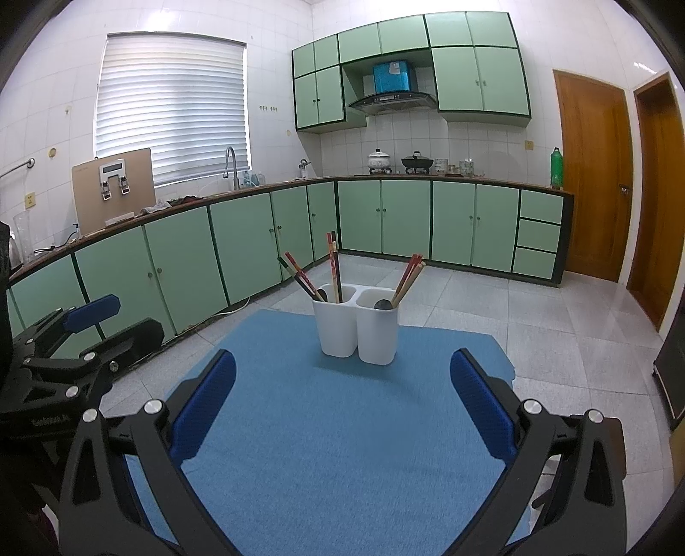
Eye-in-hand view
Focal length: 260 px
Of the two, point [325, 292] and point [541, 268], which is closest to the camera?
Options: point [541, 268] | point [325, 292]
point [325, 292]
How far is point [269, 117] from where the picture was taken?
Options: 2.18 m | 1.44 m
2.18 m
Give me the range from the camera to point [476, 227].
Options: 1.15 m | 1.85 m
1.85 m
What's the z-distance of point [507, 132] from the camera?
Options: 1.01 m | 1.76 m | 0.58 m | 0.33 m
1.76 m
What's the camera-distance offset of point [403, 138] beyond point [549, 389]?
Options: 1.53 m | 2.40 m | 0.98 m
1.53 m
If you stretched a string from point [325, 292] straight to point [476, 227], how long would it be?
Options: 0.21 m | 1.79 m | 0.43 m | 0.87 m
1.79 m
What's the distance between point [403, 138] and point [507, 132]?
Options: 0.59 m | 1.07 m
1.07 m
